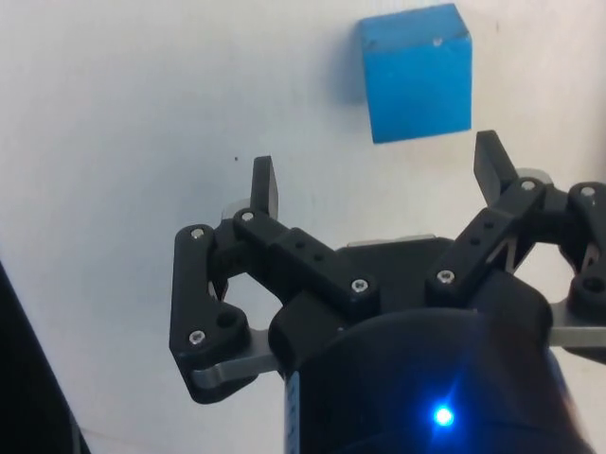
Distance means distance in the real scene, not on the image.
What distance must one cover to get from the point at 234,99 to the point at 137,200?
0.103 m

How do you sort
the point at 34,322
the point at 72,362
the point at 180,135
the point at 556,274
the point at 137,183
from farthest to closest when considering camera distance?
the point at 72,362 → the point at 34,322 → the point at 556,274 → the point at 137,183 → the point at 180,135

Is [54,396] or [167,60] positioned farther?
[54,396]

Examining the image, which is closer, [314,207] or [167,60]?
[167,60]

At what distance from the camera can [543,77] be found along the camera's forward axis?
327mm

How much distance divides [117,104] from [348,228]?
169mm

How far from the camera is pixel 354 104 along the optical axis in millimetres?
341

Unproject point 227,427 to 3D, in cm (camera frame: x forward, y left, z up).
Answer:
(56.5, 7.5, -18.6)

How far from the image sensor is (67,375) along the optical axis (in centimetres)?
51.7

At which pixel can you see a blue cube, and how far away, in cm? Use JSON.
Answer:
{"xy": [417, 84], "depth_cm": 27.9}

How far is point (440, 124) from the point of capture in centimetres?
29.4

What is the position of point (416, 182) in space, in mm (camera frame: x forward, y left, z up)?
(375, -72, 36)

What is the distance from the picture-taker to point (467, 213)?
0.389 meters

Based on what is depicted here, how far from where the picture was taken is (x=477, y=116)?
1.128 ft

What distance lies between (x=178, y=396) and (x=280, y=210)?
0.239 m

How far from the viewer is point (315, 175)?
37.4cm

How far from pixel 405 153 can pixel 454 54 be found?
0.322 feet

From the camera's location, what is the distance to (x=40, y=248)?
0.421m
